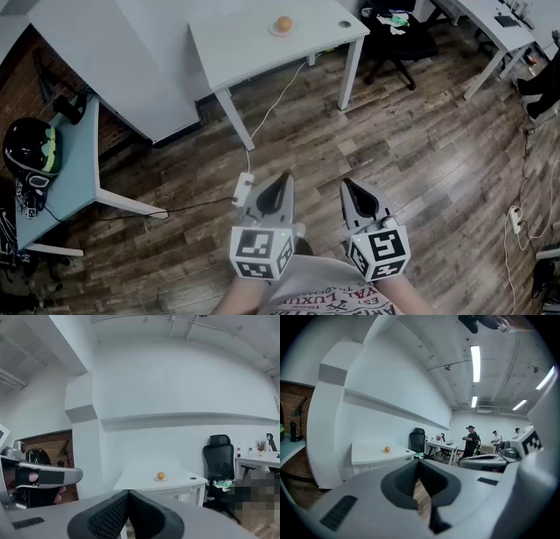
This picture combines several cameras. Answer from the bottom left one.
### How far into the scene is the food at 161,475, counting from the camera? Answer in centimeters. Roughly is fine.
79 cm

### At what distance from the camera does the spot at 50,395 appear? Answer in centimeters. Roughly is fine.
125 cm

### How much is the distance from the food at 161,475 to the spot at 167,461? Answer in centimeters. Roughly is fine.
48 cm

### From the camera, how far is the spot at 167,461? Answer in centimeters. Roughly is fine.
124 cm

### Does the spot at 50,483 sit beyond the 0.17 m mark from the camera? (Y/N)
N

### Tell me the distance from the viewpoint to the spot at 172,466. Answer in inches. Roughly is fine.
48 in

